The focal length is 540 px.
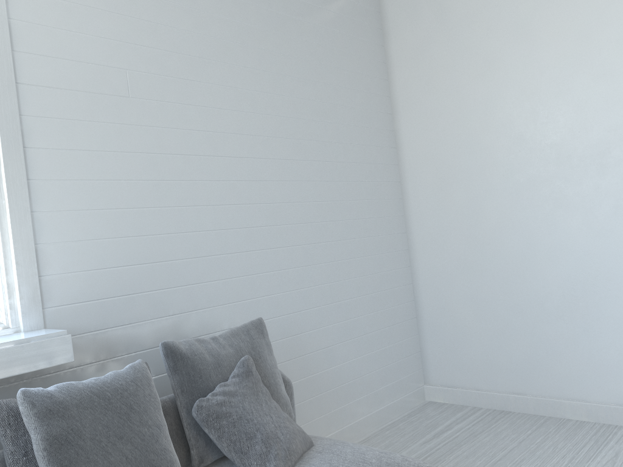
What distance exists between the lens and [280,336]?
11.5ft

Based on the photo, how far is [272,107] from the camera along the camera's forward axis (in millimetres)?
3631

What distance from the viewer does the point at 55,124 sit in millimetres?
2568

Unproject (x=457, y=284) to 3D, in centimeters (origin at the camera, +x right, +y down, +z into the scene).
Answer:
(119, 33, 438)

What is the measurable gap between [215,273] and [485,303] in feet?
7.31

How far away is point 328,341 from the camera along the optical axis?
384 cm

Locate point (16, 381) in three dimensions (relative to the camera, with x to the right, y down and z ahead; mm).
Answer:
(-1284, 603, 2349)

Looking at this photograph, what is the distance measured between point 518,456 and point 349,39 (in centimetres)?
327

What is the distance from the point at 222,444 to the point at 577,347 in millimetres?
2711

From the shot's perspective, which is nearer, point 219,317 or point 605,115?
point 219,317

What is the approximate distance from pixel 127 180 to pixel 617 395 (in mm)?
3420

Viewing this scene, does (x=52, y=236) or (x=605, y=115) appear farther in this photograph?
(x=605, y=115)

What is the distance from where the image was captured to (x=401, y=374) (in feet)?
14.6

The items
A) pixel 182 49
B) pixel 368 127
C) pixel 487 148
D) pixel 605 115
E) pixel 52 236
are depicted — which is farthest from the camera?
pixel 368 127

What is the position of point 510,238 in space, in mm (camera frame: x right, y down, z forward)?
(1498, -39, 4056)

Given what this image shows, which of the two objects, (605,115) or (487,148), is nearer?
(605,115)

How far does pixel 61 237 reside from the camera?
8.34 ft

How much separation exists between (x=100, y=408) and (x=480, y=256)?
3111mm

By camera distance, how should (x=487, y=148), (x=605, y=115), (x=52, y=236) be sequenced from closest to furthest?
(x=52, y=236) < (x=605, y=115) < (x=487, y=148)

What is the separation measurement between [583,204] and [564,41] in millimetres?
1123

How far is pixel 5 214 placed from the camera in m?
2.39

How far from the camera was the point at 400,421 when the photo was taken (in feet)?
13.8

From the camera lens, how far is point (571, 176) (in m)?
3.73
